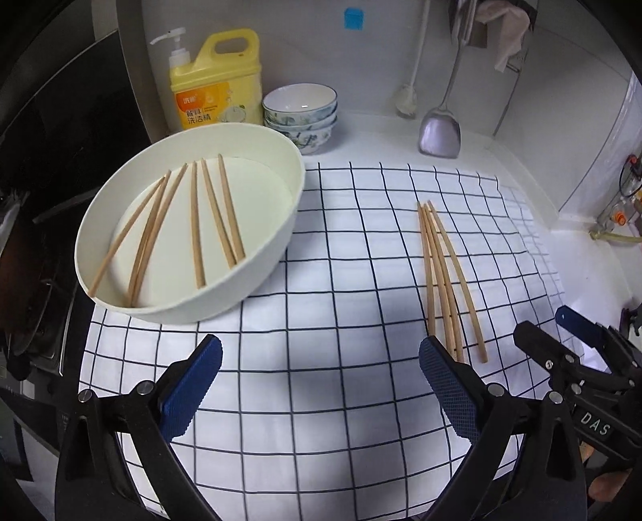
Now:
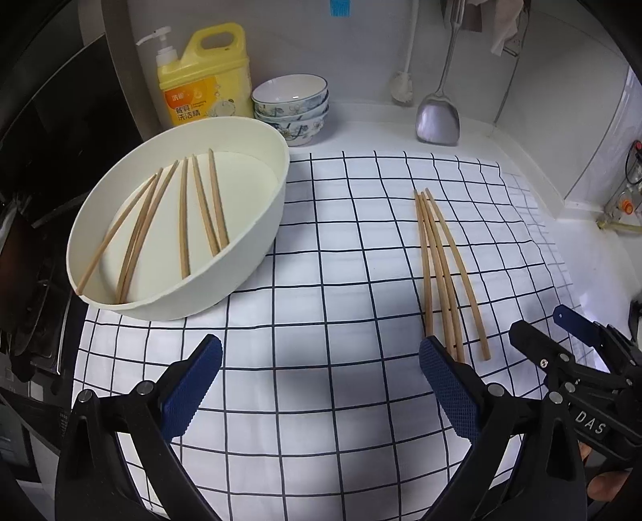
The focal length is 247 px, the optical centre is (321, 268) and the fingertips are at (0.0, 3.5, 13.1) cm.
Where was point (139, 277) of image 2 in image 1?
[150, 280]
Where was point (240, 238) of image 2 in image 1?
[259, 249]
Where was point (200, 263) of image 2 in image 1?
[216, 270]
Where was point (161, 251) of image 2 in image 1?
[173, 255]
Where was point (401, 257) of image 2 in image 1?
[406, 266]
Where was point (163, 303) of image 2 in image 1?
[183, 309]
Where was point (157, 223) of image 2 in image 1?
[168, 226]
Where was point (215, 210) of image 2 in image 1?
[228, 215]
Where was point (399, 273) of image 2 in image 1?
[404, 281]
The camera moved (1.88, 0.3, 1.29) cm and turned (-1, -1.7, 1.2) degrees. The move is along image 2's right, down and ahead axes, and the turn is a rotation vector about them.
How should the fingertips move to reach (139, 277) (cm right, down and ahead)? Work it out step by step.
Match in image 1: (150, 280)
Lens distortion: too large to triangulate
Depth by eye ≈ 21.6 cm
Right of the camera ≈ -20.0 cm
Down from the camera ≈ 1.0 cm
Offset = (right, down, depth) - fingertips = (-20.0, 1.0, 21.6) - (0.0, 3.5, 13.1) = (-20.0, -2.5, 8.5) cm
Between the fingers? no
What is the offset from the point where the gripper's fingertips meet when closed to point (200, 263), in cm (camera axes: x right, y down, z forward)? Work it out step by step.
Match in image 1: (216, 270)
Lens distortion: too large to triangulate
Depth by eye ≈ 22.5 cm
Right of the camera ≈ -12.1 cm
Down from the camera ≈ -0.5 cm
Offset = (right, down, depth) - fingertips = (-12.1, -0.5, 22.5) - (0.0, 3.5, 13.1) = (-12.1, -4.0, 9.4) cm
Between the fingers? no
